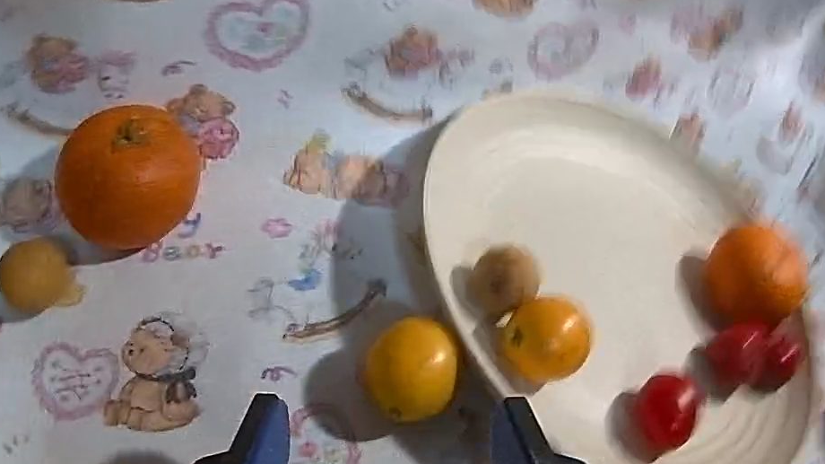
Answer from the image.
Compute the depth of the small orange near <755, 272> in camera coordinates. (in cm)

That's 19.5 centimeters.

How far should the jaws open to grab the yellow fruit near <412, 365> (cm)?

Roughly 2.9 centimeters.

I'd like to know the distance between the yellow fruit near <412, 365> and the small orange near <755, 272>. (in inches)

That's roughly 6.2 inches.

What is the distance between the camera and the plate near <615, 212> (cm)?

Looks like 23.5 centimeters.

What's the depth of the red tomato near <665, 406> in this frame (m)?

Close to 0.164 meters.

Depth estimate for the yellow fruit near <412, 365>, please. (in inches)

Roughly 5.9 inches.

